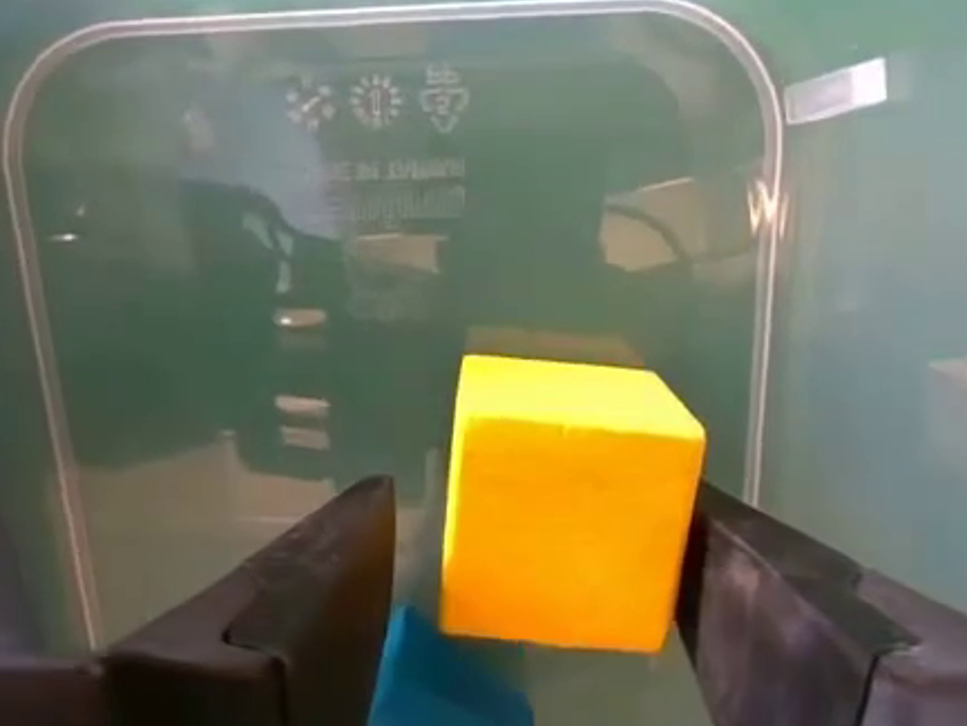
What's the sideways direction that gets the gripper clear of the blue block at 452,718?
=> right
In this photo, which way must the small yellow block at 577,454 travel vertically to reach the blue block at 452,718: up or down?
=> down
